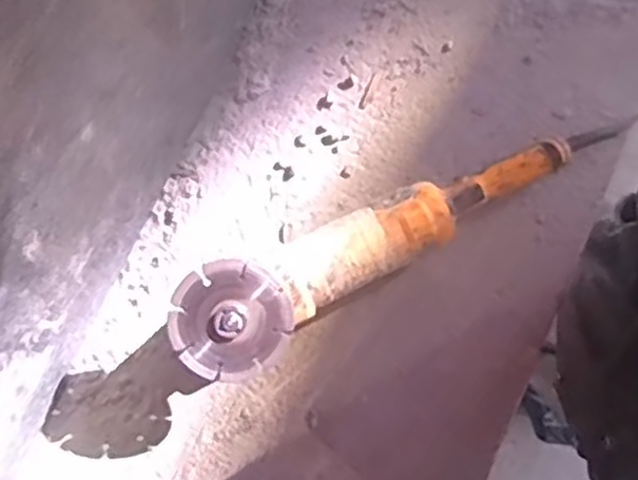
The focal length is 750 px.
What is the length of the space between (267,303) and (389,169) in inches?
7.72

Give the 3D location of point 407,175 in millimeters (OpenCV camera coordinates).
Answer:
(88, -64, 736)

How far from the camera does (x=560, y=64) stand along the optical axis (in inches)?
29.28

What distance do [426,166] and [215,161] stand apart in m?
0.21

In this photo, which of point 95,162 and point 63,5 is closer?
point 63,5

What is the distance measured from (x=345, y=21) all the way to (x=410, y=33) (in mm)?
68

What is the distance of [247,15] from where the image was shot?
765 mm

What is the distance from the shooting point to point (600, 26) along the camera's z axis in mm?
744

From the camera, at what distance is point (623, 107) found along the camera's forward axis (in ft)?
2.40

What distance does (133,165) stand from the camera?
674 mm

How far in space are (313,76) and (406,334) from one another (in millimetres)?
276

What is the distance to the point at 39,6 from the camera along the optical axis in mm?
450

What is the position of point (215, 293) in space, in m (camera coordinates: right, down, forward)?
(-0.087, 0.045, 0.636)

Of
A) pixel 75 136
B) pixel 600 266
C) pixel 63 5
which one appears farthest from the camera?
pixel 600 266

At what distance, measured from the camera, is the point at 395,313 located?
727 millimetres

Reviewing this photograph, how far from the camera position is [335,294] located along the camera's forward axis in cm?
67.0

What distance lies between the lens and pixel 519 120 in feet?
2.43

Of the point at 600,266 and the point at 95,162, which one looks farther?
the point at 600,266

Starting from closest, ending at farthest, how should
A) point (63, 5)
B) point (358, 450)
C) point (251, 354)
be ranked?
point (63, 5) → point (251, 354) → point (358, 450)

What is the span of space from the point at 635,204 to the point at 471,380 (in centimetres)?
36.6

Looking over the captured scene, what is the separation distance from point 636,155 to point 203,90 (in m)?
1.17

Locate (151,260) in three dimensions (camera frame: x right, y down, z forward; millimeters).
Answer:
(-164, 19, 744)

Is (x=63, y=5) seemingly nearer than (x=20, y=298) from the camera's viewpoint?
Yes
